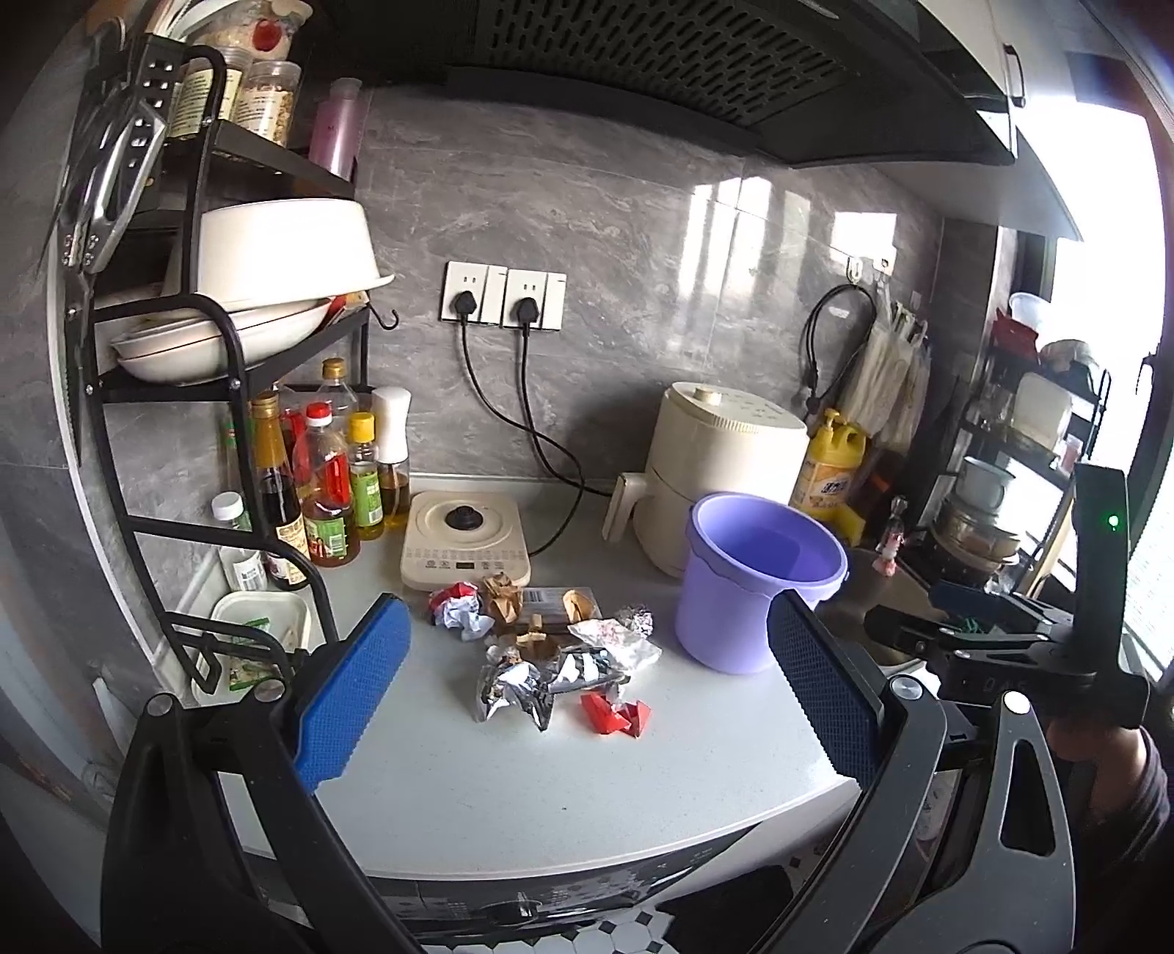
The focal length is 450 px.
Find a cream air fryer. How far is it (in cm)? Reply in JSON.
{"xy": [719, 470], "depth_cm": 56.2}
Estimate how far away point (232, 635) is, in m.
0.255
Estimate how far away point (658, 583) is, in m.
0.634
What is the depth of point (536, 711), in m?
0.375
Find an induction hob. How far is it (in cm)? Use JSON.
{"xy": [466, 539], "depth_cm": 61.0}
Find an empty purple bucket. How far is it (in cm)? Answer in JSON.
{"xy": [755, 580], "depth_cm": 40.3}
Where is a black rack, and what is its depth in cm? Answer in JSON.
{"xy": [220, 329], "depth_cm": 19.5}
